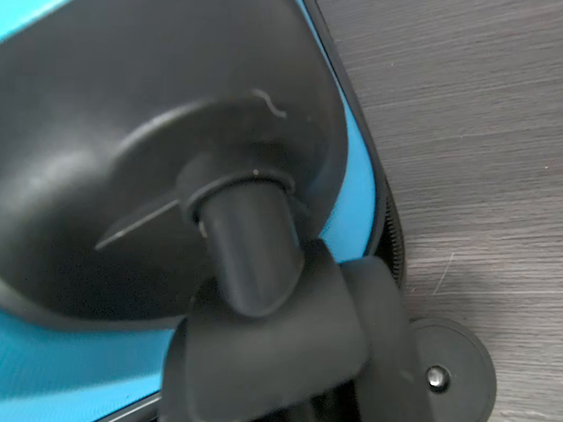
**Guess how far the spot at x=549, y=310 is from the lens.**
18.6 centimetres

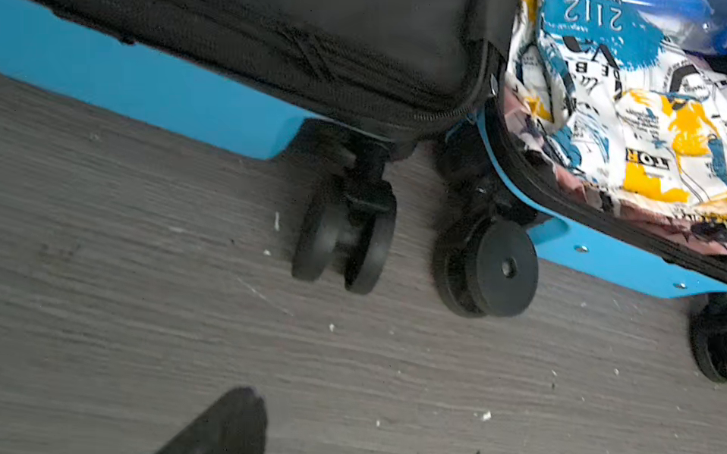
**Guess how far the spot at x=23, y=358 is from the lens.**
29.0 centimetres

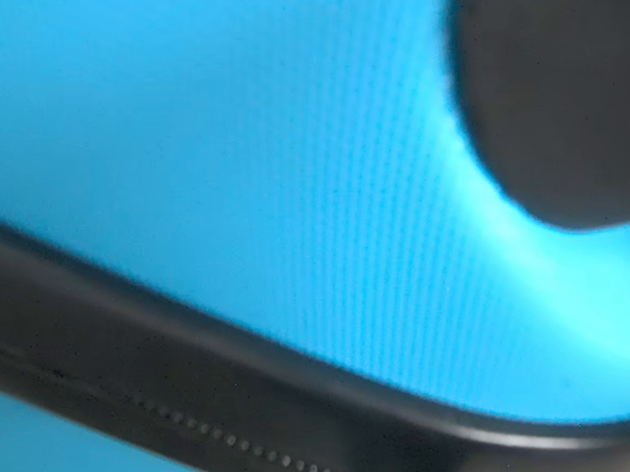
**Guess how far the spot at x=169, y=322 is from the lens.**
6.3 centimetres

